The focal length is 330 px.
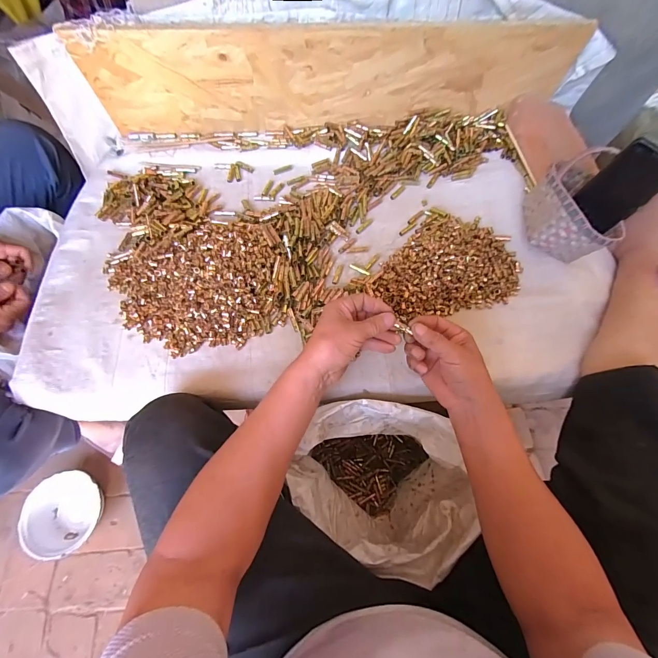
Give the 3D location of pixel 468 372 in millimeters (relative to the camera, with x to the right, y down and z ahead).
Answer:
(173, 54, 404)

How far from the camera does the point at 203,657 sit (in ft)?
0.742

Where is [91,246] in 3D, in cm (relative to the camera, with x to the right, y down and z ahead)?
(-43.0, -14.9, 59.0)

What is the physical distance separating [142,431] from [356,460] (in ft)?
1.617

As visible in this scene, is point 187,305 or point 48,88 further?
point 48,88

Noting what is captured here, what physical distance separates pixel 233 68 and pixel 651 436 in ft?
2.729

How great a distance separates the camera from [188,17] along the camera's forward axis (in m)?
0.553

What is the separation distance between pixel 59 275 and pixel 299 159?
19.77 inches

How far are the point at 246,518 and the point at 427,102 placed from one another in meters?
0.789

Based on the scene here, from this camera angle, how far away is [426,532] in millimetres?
550

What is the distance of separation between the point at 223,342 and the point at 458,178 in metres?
0.561

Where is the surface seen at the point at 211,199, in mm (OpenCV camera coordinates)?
(-236, -261, 656)

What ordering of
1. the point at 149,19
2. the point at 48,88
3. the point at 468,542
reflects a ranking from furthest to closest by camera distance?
1. the point at 48,88
2. the point at 149,19
3. the point at 468,542

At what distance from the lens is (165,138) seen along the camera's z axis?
0.704 metres

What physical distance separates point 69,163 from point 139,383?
586 millimetres

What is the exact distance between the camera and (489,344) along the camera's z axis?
0.519m

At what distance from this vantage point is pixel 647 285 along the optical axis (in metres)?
0.509

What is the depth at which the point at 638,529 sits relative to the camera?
352 millimetres

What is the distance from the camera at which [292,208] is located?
0.627 meters

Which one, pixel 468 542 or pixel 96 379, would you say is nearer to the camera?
pixel 468 542

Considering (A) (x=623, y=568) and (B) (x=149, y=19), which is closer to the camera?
(A) (x=623, y=568)

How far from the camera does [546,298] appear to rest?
0.532 meters

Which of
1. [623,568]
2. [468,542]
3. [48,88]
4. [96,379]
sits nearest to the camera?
[623,568]
